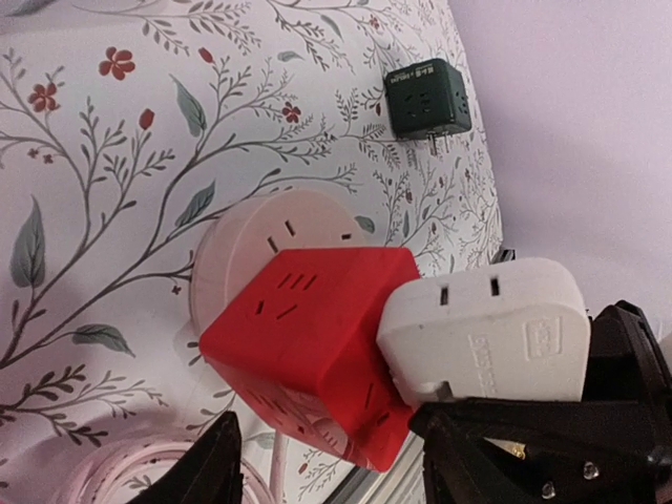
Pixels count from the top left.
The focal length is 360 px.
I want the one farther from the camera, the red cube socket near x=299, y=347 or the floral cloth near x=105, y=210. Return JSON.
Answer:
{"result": "floral cloth"}
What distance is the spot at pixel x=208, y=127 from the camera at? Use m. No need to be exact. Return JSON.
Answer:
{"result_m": 0.16}
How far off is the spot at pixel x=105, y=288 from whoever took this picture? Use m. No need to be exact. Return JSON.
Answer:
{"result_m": 0.12}
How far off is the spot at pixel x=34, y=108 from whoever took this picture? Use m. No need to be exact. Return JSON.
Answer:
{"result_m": 0.09}
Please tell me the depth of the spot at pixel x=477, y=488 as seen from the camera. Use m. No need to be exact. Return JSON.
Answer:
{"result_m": 0.06}
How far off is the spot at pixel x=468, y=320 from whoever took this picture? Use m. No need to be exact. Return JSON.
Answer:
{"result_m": 0.08}
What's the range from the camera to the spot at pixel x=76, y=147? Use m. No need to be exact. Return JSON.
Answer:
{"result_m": 0.11}
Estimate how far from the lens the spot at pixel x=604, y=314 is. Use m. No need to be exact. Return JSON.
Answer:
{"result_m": 0.11}
